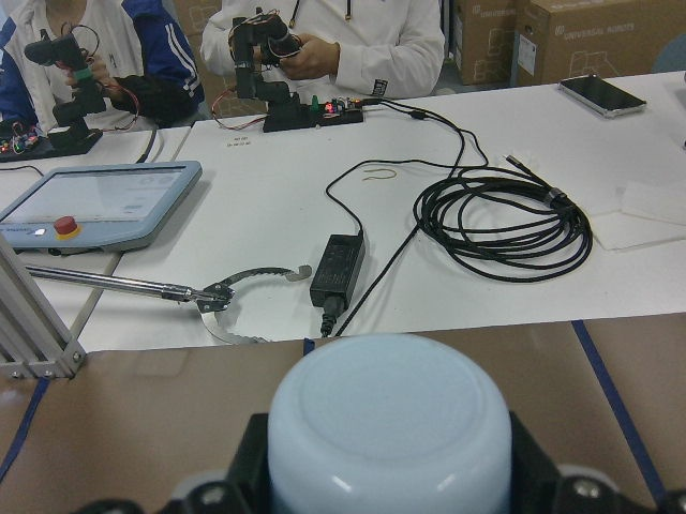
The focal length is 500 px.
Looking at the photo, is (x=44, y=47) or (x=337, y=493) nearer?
(x=337, y=493)

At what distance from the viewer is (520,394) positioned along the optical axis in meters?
0.388

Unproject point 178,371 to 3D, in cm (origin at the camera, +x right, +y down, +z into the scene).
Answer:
(-15.3, 10.5, 44.5)

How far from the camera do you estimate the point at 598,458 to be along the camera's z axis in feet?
1.121

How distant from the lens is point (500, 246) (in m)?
0.621

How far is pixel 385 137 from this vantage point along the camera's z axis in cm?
89.1

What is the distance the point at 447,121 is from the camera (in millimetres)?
906

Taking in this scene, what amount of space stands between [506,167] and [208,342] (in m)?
0.509

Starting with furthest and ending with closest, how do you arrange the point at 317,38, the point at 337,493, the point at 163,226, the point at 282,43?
the point at 317,38 → the point at 282,43 → the point at 163,226 → the point at 337,493

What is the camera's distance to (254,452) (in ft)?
0.418

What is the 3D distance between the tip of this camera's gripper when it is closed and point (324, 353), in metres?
0.047

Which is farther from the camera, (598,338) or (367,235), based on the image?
(367,235)

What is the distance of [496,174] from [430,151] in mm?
130

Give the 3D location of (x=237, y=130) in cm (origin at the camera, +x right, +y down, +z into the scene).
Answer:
(-22.2, -24.7, 98.8)

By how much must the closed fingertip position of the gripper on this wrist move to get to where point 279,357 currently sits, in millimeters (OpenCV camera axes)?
(-73, 33, 285)

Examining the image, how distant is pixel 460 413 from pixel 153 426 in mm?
361

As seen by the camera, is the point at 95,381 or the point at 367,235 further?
the point at 367,235

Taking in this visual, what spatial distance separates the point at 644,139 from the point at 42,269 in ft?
2.962

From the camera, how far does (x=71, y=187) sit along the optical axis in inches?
32.59

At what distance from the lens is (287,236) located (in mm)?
701

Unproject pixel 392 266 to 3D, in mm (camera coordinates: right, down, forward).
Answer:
(56, 15, 627)

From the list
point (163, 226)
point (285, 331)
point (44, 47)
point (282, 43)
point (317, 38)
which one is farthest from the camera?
point (317, 38)

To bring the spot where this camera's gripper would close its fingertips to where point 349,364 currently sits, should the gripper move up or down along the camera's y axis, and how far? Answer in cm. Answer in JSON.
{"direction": "up", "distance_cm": 3.1}

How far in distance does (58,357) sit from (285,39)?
0.826m

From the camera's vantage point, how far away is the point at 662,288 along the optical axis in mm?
550

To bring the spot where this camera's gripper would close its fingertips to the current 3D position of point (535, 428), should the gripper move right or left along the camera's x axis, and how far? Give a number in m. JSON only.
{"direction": "right", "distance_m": 0.127}

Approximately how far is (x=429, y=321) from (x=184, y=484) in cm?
29.7
